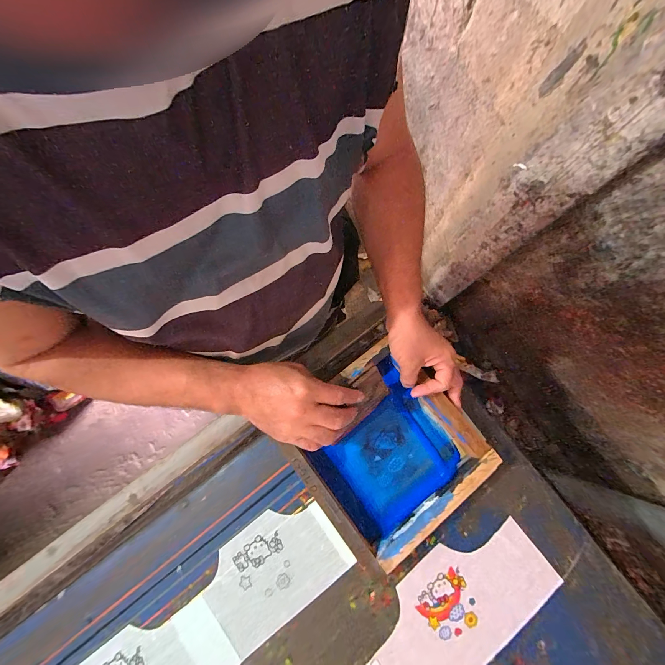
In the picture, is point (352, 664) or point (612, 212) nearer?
point (352, 664)

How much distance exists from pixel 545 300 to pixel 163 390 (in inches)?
40.87

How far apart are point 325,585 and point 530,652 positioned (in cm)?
30.2

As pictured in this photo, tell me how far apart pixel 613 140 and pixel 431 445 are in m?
0.645

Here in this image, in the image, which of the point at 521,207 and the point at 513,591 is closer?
the point at 513,591

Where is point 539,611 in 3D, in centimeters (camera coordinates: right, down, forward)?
(30.0, 40.4, 42.4)

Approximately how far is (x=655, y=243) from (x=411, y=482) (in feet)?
2.354

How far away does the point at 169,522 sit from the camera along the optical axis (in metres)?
0.444

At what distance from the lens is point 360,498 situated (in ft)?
1.449

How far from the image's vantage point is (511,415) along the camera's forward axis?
1383 mm

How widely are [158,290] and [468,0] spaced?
0.919 metres

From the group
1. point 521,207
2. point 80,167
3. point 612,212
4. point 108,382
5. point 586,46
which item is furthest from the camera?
point 521,207

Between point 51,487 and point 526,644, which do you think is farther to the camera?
point 51,487

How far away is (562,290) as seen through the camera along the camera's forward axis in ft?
2.786

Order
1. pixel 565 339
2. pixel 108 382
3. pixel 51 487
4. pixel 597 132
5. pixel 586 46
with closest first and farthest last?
pixel 108 382 < pixel 586 46 < pixel 597 132 < pixel 565 339 < pixel 51 487

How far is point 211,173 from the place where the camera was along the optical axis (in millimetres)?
222

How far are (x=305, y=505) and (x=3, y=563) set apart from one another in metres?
1.599

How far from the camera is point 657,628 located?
16.40 inches

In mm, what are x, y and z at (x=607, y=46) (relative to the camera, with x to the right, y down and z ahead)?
(447, -465, 476)

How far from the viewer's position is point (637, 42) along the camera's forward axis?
0.451 m

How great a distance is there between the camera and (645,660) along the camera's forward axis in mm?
411

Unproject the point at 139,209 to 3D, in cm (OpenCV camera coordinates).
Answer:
(-13.9, -8.9, 21.1)

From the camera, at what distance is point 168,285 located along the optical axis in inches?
10.77
